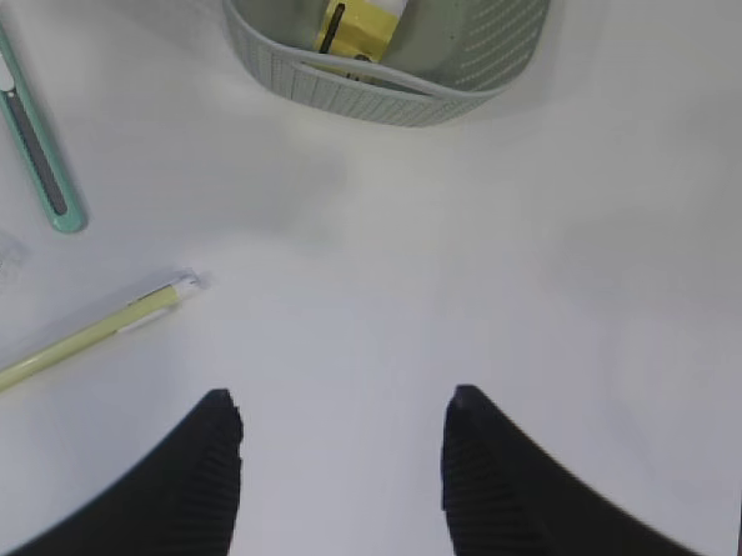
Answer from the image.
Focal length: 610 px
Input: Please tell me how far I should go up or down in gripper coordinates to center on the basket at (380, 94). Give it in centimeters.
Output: Up by 3.3 cm.
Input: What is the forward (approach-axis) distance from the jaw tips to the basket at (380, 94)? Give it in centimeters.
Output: ~19.1 cm.
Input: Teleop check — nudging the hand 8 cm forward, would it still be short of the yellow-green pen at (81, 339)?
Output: Yes.
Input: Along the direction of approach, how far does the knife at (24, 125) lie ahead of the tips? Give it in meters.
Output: ~0.227 m.
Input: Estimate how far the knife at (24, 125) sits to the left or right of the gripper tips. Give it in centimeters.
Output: Left by 15.8 cm.
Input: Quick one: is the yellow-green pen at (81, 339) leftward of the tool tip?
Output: Yes.
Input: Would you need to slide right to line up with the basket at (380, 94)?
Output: Yes.
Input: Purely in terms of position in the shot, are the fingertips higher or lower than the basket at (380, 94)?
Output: Lower.
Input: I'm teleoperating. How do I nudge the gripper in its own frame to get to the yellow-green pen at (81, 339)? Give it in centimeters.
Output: Left by 12.7 cm; down by 8.5 cm; forward by 17.4 cm.
